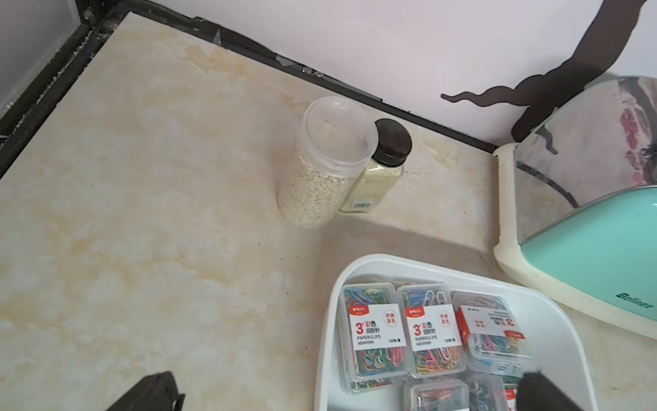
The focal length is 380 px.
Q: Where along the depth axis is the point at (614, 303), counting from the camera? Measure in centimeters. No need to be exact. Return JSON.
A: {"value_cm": 41}
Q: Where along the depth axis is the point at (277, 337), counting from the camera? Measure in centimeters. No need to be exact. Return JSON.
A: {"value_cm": 34}
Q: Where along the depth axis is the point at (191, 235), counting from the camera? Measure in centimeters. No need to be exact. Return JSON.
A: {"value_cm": 36}
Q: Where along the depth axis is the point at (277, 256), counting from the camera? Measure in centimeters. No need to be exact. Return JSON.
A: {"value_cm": 37}
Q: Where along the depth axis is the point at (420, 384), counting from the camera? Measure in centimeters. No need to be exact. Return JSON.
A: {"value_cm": 32}
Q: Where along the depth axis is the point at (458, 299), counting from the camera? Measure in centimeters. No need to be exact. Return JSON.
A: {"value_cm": 36}
